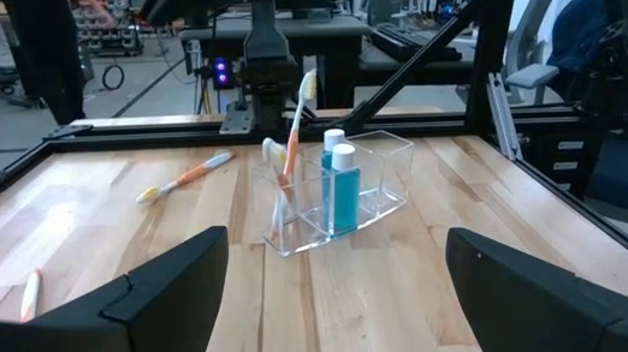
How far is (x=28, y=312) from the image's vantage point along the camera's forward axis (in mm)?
311

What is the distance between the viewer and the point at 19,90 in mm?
3711

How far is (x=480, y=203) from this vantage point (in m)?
0.474

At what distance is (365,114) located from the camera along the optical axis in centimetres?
64.9

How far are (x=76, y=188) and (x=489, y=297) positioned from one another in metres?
0.561

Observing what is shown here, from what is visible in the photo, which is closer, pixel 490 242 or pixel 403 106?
pixel 490 242

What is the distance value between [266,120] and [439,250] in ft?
1.217

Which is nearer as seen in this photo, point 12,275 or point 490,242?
point 490,242

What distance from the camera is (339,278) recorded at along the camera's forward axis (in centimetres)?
35.8

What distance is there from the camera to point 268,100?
64.1 centimetres

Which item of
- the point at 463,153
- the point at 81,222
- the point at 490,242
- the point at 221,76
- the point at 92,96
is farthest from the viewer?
the point at 92,96

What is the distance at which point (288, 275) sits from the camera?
14.20 inches

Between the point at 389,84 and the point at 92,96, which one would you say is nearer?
the point at 389,84

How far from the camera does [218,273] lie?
0.319 ft

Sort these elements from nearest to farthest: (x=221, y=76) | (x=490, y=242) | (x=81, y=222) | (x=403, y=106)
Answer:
(x=490, y=242) → (x=81, y=222) → (x=403, y=106) → (x=221, y=76)

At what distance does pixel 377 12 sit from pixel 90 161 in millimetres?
3979

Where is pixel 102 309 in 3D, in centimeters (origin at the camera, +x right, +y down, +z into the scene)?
(-3.4, 2.1, 6.1)

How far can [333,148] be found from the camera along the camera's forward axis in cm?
40.2

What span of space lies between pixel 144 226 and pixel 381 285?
26.7 cm

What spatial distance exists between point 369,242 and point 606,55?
57.6 cm

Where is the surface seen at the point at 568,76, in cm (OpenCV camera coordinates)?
(94.5, -37.2, 146.1)

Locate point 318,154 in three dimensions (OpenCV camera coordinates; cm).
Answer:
(0.6, -3.4, 62.2)

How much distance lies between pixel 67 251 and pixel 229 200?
0.594ft
